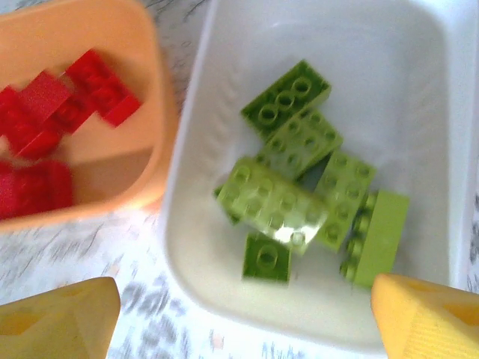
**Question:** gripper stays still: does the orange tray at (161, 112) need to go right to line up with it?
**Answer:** yep

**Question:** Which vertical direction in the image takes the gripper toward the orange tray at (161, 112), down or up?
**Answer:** up

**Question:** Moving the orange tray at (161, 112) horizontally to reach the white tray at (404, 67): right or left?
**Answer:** right

